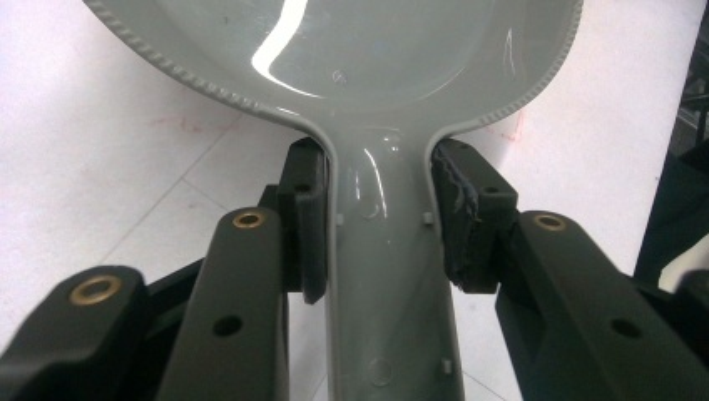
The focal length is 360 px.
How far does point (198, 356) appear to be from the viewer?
4.7 centimetres

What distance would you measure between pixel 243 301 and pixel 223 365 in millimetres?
11

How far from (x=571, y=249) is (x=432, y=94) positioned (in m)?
0.082

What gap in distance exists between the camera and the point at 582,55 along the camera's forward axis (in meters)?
0.226

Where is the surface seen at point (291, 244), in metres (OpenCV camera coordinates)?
(-0.014, 0.010, 0.080)

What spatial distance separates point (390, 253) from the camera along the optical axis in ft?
0.294

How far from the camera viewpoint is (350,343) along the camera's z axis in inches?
3.23

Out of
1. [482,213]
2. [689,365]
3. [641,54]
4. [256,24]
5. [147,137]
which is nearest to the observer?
[689,365]

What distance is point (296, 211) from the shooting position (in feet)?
0.252

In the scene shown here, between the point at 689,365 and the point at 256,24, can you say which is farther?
the point at 256,24

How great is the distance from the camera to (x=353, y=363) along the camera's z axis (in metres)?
0.080

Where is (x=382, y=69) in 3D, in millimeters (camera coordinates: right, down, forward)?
(10, -48, 132)

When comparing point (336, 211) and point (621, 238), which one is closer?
point (336, 211)

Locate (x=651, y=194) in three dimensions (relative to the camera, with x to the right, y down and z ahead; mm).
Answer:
(164, -3, 199)

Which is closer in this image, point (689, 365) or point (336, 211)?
point (689, 365)

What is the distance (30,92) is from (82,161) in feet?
0.124

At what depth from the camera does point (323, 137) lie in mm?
97

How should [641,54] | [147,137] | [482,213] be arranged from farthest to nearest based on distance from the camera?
[641,54] > [147,137] > [482,213]

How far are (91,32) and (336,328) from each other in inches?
6.93

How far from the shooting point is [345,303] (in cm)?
8.6

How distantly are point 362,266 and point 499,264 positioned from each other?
31mm

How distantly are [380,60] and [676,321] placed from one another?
11.1 cm

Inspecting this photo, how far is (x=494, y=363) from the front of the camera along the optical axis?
0.152 m
